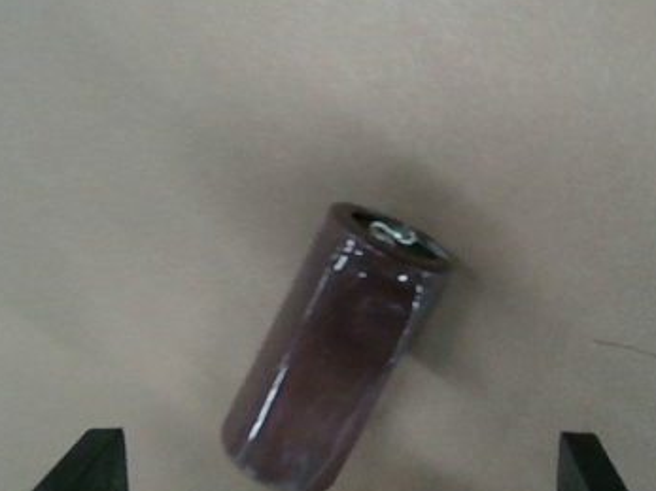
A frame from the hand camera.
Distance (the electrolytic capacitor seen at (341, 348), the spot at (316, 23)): 7.5 centimeters
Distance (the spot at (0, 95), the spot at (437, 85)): 11.0 centimeters
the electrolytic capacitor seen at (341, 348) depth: 15.8 centimeters
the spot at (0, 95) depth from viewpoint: 18.9 centimeters
